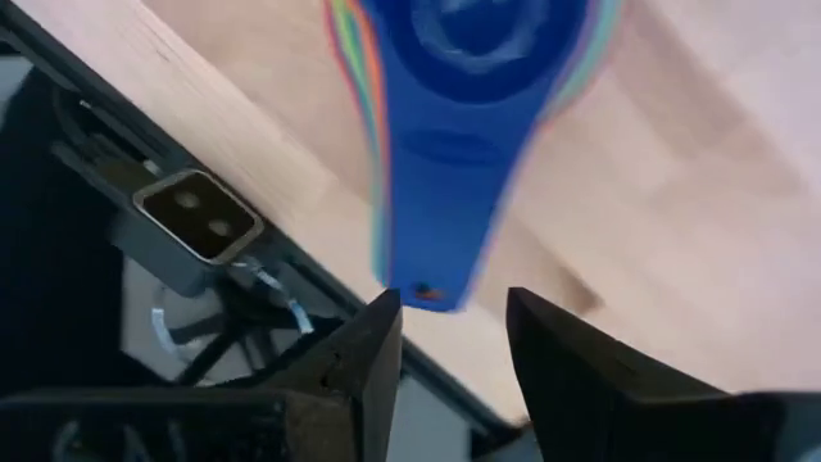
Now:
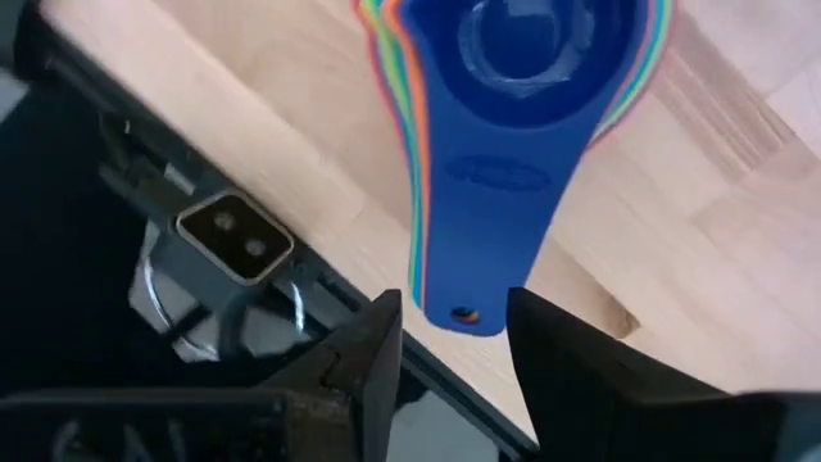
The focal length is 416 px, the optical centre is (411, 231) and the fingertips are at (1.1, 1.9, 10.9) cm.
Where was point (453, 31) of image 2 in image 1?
[407, 7]
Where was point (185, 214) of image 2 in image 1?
[146, 193]
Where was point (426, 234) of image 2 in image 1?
[383, 210]
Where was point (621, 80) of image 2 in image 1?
[567, 56]
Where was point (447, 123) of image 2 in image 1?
[403, 98]
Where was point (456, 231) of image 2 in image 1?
[415, 205]
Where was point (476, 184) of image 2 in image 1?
[432, 158]
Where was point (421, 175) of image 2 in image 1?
[380, 148]
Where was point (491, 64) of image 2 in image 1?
[447, 41]
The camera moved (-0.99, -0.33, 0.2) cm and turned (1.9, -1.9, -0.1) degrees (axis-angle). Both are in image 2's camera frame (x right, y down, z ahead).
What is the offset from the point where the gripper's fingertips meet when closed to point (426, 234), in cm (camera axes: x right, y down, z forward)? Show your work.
Same point in image 1: (383, 210)
Lens distortion: small
Corrected for the turn = (383, 210) rotated by (-1.9, 1.9, 0.1) degrees = (397, 224)
Shift in x = 397 - 426 = -29 px
Pixels from centre = 397 - 411 = -14 px
Depth = (focal length × move right - pixels from centre × move ahead) / shift = (416 × (-0.99) - (-14) × 0.2) / (-29) = (-411.84 - (-2.8)) / (-29) = -409.04 / (-29) = 14.1 cm
Right of the camera = (x - centre x) × depth / focal length = (426 - 411) × 14.1 / 416 = 0.5 cm
Down from the camera = (y - centre y) × depth / focal length = (234 - 231) × 14.1 / 416 = 0.1 cm
From the fingertips = (right, down, depth) - fingertips = (0.5, 0.1, 14.1) - (1.1, 1.9, 10.9) = (-0.6, -1.8, 3.2) cm
Between the fingers? no
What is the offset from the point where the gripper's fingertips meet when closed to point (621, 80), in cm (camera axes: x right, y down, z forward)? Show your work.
Same point in image 1: (567, 56)
Lens distortion: small
Corrected for the turn = (567, 56) rotated by (-1.9, 1.9, 0.1) degrees = (581, 70)
Shift in x = 581 - 621 = -40 px
Pixels from centre = 581 - 411 = 170 px
Depth = (focal length × move right - pixels from centre × move ahead) / shift = (416 × (-0.99) - 170 × 0.2) / (-40) = (-411.84 - 34) / (-40) = -445.84 / (-40) = 11.1 cm
Right of the camera = (x - centre x) × depth / focal length = (621 - 411) × 11.1 / 416 = 5.6 cm
Down from the camera = (y - centre y) × depth / focal length = (80 - 231) × 11.1 / 416 = -4.0 cm
From the fingertips = (right, down, depth) - fingertips = (5.6, -4.0, 11.1) - (1.1, 1.9, 10.9) = (4.5, -5.9, 0.2) cm
Between the fingers? no
